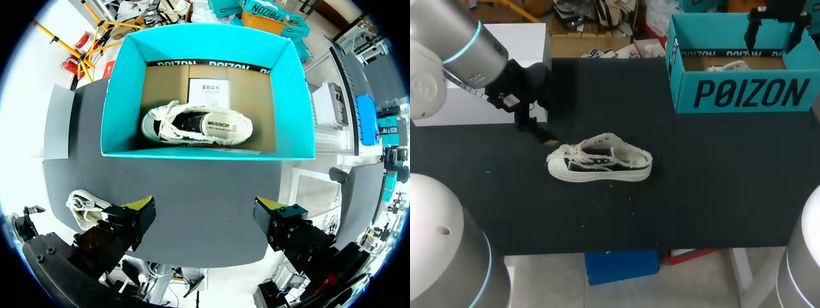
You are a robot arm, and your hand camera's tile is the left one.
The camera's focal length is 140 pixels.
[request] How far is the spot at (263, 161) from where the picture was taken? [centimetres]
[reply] About 34.8 centimetres.
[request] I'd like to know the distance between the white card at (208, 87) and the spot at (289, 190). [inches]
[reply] About 35.8 inches.
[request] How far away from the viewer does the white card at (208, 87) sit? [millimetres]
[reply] About 345 millimetres.
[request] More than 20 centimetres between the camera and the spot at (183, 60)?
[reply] Yes.
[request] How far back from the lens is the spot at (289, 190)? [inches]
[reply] About 33.0 inches.
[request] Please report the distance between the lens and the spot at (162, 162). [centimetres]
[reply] About 34.5 centimetres.
